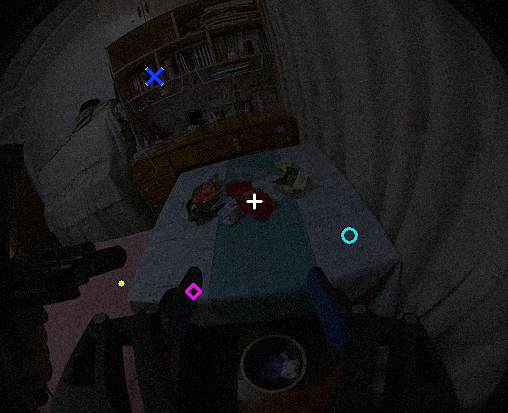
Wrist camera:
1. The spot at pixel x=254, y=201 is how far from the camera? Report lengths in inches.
About 20.7 inches
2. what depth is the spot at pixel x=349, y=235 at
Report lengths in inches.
About 16.1 inches
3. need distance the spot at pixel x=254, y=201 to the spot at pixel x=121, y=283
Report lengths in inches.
About 23.8 inches
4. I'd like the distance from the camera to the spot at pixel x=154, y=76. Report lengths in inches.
About 41.6 inches
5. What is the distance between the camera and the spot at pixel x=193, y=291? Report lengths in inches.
About 4.0 inches
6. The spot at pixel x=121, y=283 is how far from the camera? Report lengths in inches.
About 23.7 inches
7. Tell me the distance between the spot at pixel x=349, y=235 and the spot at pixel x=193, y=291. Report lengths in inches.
About 15.7 inches
